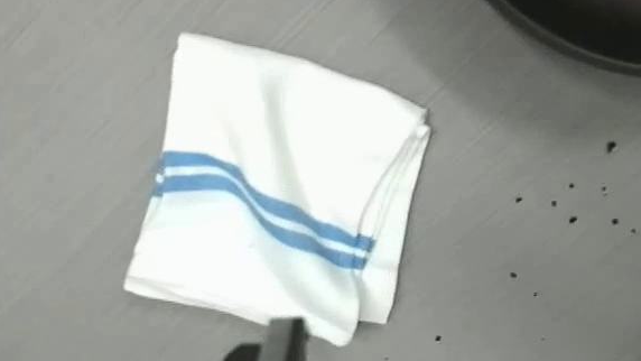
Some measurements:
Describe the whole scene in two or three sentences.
A folded white cloth with two blue stripes lies on a grey surface. Small dark specks are scattered to its right, and part of a dark, round-edged object shows in the top right corner. A dark gripper tip is visible at the bottom edge.
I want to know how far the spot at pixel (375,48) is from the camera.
0.463 metres
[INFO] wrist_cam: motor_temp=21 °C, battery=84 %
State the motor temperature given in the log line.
The motor temperature is 21 °C.
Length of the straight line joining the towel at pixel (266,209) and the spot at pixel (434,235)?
0.110 metres
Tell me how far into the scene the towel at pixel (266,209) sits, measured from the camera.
0.465 metres
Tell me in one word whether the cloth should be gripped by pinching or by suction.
Pinching
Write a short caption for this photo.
Striped cloth beside scattered dark crumbs
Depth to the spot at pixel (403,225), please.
0.491 metres
